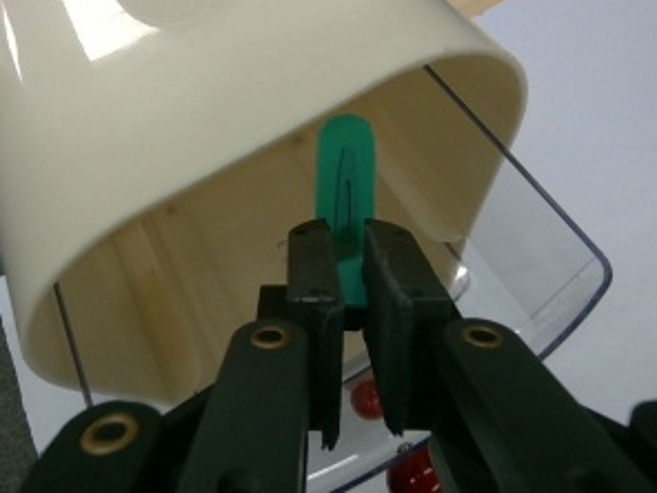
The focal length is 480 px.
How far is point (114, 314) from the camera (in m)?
0.16
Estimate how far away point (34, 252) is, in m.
0.08
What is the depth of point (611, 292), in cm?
26.6
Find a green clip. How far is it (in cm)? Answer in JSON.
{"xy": [347, 138], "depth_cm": 13.1}
